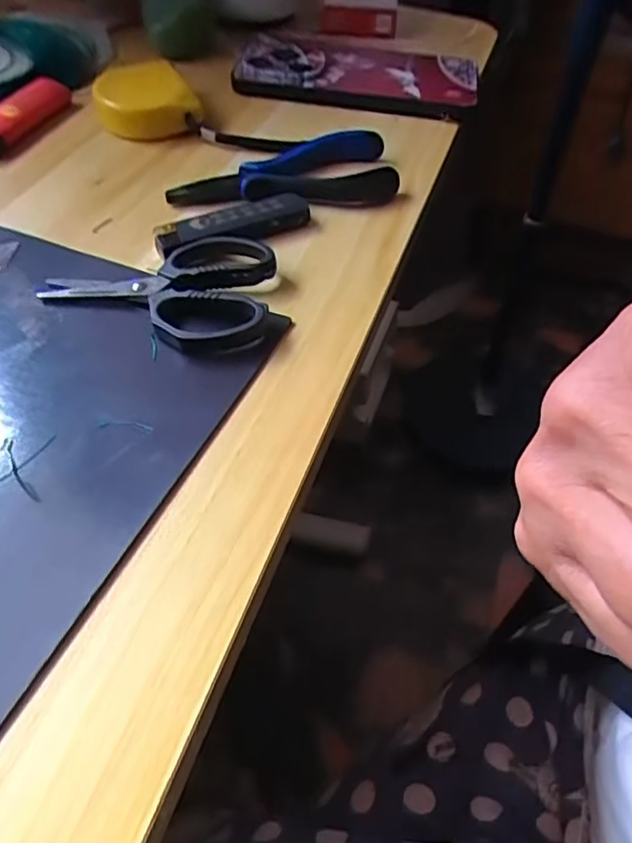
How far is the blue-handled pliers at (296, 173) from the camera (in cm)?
34.1
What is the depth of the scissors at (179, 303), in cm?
27.3
